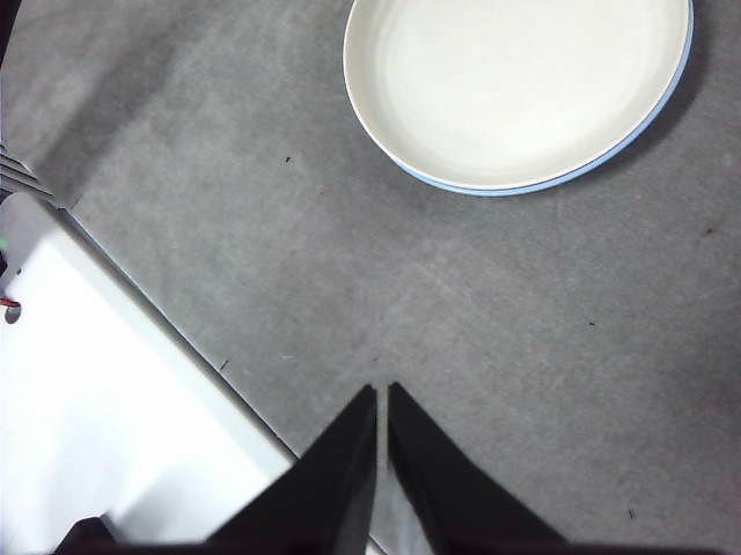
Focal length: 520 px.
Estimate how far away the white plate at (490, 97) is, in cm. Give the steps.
Real span ≈ 18.7 cm
Opposite edges: (350, 97), (667, 97)
Apparent span = 667 - 350 = 317 px
Distance = focal length · real span / apparent span = 520 · 18.7 / 317 = 30.7 cm
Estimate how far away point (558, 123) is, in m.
0.32
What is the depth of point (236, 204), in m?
0.40
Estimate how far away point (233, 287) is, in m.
0.38
